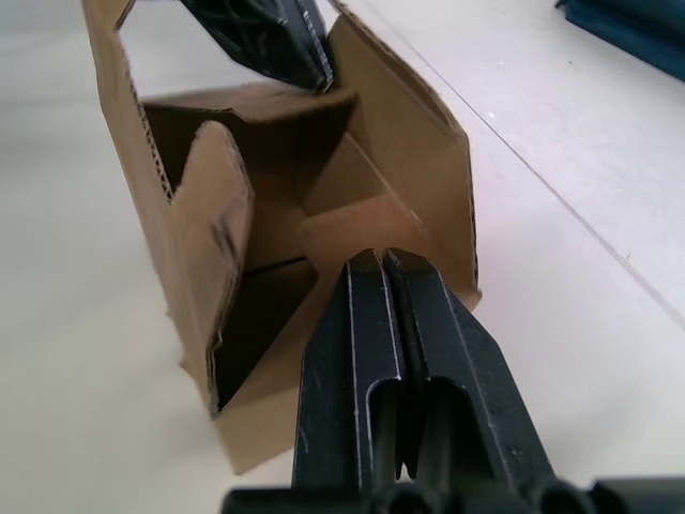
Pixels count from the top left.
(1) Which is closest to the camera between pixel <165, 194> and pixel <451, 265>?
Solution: Pixel <165, 194>
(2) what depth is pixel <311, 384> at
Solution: 0.060 metres
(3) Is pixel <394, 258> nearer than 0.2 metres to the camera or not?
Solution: Yes
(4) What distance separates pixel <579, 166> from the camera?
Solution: 0.257 metres
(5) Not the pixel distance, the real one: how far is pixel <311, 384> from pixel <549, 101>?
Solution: 0.311 metres
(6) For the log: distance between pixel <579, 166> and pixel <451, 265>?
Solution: 0.198 metres
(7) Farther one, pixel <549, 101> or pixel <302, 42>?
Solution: Pixel <549, 101>
